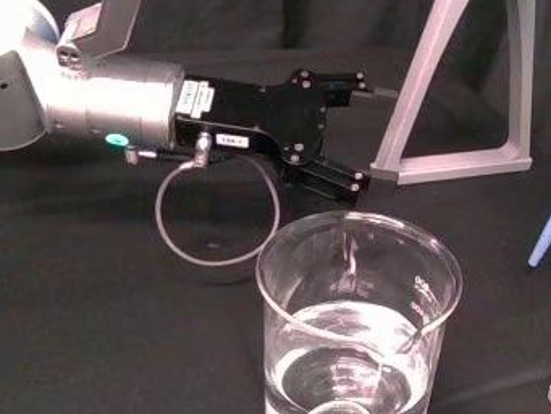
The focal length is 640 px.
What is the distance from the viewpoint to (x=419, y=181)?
1.954ft

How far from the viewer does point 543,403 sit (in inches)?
14.59

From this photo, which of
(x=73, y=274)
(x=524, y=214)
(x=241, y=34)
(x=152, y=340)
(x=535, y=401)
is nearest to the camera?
(x=535, y=401)

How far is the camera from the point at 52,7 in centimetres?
81.3

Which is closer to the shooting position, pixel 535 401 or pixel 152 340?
pixel 535 401

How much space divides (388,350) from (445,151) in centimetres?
42.8

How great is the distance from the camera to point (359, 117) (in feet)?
2.31

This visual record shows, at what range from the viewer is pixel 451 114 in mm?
723

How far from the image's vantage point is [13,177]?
579 mm

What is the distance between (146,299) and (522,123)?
15.06 inches

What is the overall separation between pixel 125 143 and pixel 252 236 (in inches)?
5.09

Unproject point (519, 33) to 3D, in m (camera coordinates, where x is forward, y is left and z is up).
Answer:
(0.534, -0.210, 0.151)

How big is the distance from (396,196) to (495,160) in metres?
0.12

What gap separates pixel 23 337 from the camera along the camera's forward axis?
16.64 inches

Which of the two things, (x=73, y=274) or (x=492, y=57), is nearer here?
(x=73, y=274)

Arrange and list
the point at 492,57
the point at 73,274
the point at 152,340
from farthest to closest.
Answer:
the point at 492,57 > the point at 73,274 > the point at 152,340

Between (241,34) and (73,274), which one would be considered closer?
(73,274)

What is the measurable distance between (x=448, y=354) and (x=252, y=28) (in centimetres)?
57.5

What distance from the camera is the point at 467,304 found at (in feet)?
1.51

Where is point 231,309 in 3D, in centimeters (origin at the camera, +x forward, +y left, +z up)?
(44.2, 2.9, -7.1)

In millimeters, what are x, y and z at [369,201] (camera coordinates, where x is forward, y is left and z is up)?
(570, -85, 5)

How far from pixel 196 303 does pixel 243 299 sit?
0.105ft

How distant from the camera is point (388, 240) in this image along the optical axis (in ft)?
1.07
